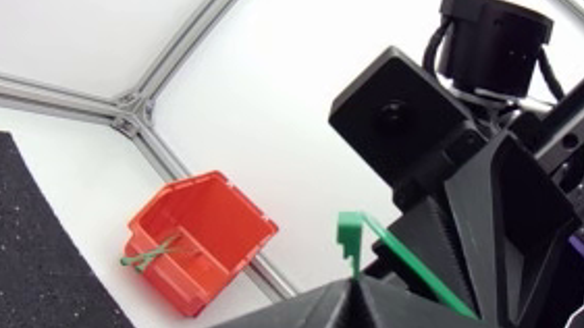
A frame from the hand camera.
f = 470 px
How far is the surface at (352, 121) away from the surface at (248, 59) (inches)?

They're about 28.8 inches apart.

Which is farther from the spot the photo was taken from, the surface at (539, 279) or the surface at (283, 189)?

The surface at (283, 189) lies farther out.

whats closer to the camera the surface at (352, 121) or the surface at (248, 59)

The surface at (352, 121) is closer.

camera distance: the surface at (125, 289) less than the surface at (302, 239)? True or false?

True

